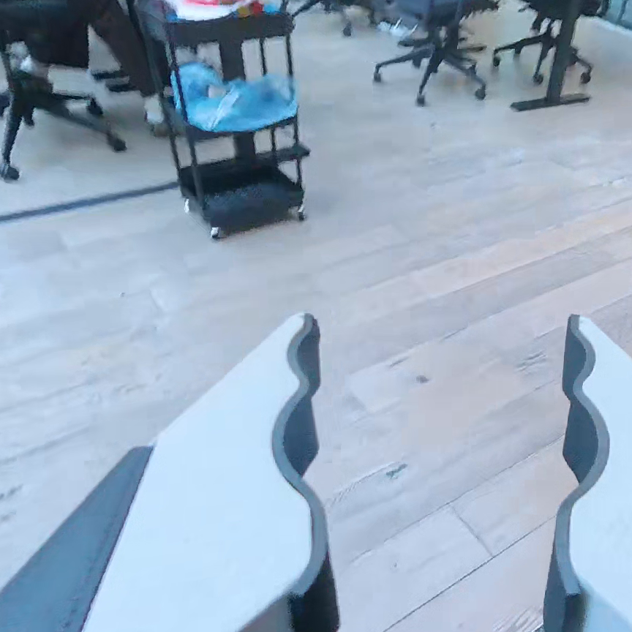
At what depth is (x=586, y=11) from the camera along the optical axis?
3518 millimetres

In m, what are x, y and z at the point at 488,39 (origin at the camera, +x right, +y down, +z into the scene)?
(1.332, -2.047, 4.435)

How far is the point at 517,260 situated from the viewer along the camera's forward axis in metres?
2.110

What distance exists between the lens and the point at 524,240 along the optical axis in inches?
87.39

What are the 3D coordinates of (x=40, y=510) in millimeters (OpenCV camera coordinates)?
(-571, 432, 1406)

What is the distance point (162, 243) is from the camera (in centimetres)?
226.0

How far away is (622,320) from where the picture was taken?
1.807 metres

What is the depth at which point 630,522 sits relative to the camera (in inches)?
2.73

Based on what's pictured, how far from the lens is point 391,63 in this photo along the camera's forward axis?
3.540 m

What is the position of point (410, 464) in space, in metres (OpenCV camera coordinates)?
(0.243, 0.370, 1.412)

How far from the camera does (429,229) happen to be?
2294mm

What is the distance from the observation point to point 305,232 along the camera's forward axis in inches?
90.39
